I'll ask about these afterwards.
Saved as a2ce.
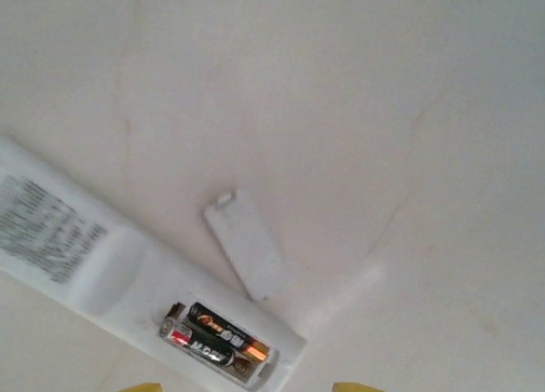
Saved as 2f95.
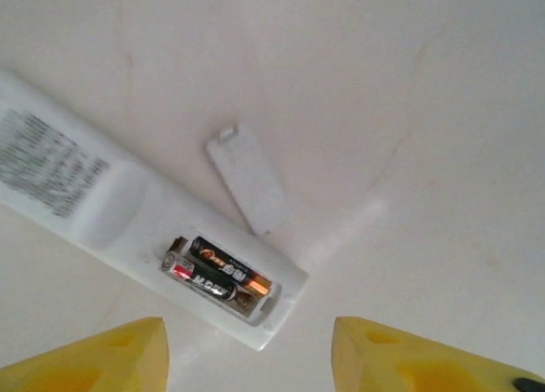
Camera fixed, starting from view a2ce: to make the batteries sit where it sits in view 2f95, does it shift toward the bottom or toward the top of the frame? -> toward the top
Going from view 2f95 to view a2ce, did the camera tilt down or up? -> up
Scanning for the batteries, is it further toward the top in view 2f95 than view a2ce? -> yes
